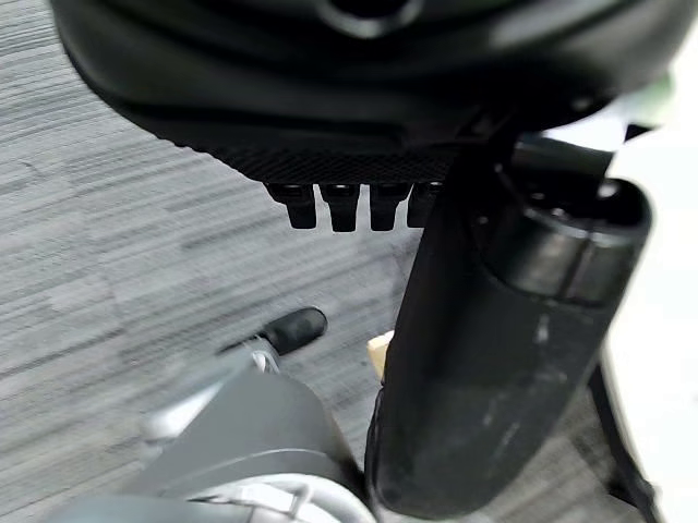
<question>Could you tell me how far apart pixel (134,382) and pixel (156,356) really are? I need it in m.</question>
<answer>0.051 meters</answer>
<question>how far away is pixel (154,312) from the camera in this shot
I need it in m.</question>
<answer>0.564 meters</answer>
<question>Estimate the distance from the camera to pixel (134,382). I need it in m.</question>
<answer>0.546 meters</answer>
<question>Which one is farther, camera-wise: pixel (156,356) or pixel (185,475)?</question>
<answer>pixel (156,356)</answer>
<question>Give me the depth of pixel (660,495). I need it in m.</question>
<answer>0.299 meters</answer>
